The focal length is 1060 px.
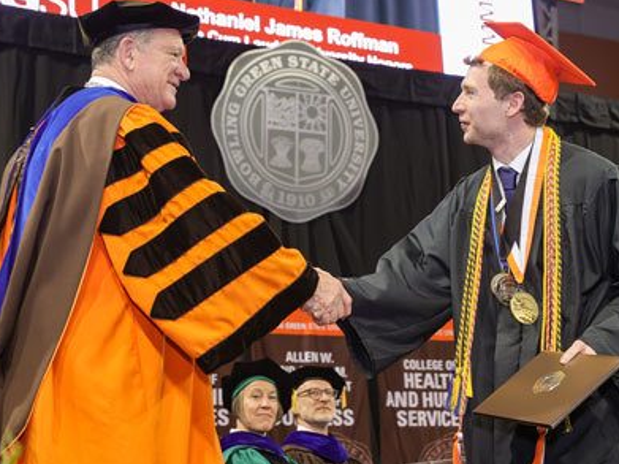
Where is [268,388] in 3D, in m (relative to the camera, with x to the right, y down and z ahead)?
(-0.23, 0.89, 6.07)

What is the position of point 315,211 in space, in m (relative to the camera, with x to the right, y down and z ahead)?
(0.04, -0.15, 7.56)

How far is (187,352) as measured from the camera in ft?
8.07

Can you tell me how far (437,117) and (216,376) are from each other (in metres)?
2.84

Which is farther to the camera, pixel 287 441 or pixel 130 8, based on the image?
pixel 287 441

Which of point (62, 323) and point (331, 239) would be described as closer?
point (62, 323)

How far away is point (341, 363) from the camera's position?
7277 millimetres

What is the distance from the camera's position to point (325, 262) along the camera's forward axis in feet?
24.8

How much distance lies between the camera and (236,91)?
7.39 meters

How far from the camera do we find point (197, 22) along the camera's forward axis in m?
2.96

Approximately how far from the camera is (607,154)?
29.9 feet

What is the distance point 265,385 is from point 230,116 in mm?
2140

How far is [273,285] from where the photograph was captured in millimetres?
2579

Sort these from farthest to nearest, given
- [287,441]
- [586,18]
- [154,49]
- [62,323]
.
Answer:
[586,18] > [287,441] > [154,49] > [62,323]

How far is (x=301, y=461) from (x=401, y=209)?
101 inches

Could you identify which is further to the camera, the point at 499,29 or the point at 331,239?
the point at 331,239

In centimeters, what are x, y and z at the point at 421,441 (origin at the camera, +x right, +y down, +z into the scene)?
(78, 144, 738)

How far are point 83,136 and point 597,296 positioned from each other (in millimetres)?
1354

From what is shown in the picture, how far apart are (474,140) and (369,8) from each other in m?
5.33

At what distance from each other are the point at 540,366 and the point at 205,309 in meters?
0.79

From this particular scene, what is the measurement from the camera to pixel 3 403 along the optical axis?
97.7 inches

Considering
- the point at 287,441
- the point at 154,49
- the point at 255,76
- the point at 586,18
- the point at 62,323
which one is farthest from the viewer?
the point at 586,18

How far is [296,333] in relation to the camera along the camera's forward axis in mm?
7141
